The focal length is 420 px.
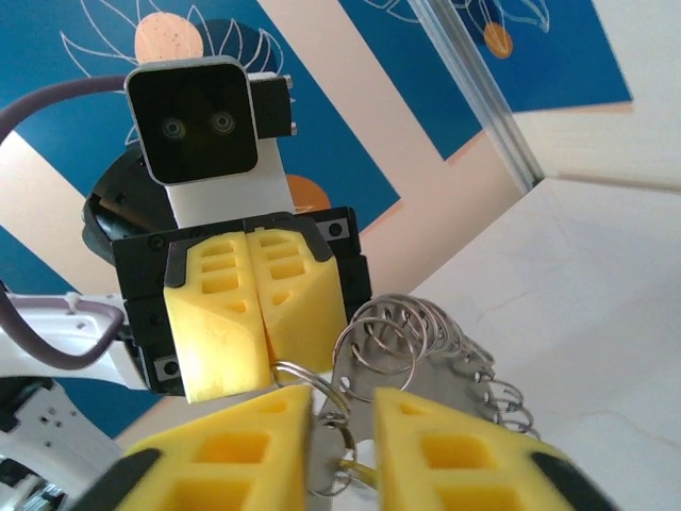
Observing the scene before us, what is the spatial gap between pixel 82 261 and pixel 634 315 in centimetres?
78.9

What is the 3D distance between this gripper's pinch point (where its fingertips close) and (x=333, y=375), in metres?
0.020

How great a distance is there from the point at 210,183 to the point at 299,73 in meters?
0.592

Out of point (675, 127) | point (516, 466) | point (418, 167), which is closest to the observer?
point (516, 466)

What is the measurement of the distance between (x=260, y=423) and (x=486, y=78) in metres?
0.807

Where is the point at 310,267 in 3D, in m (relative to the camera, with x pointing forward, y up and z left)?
(0.123, -0.004, 0.008)

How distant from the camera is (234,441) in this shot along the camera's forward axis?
0.072 meters

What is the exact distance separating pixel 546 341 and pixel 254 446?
1.660ft

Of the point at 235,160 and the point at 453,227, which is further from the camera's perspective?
the point at 453,227

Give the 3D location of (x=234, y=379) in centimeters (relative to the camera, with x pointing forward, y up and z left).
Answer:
(10.2, -3.0, 2.5)

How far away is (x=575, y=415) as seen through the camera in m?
0.408

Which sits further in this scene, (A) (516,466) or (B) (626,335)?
(B) (626,335)

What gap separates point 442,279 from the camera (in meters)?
0.742

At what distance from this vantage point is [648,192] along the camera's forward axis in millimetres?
579

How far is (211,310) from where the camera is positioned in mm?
104

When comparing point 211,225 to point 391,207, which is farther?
point 391,207

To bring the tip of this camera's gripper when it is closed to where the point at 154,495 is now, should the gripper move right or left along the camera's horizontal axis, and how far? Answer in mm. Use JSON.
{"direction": "left", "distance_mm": 25}

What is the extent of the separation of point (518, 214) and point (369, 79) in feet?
1.168

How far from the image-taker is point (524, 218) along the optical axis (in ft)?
2.368

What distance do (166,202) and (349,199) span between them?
0.559m

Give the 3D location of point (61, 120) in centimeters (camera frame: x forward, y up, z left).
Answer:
(63.4, 20.6, 42.5)

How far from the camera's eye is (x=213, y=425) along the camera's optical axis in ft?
0.235

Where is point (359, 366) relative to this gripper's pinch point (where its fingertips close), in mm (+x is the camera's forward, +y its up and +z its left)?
(32, 0, -5)

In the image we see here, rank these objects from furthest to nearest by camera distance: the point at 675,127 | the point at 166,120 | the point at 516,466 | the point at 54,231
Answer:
the point at 54,231 → the point at 675,127 → the point at 166,120 → the point at 516,466

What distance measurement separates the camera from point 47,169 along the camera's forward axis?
25.43 inches

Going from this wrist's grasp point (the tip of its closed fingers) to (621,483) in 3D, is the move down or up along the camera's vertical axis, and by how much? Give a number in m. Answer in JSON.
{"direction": "down", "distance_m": 0.155}

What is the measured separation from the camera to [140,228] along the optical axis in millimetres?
227
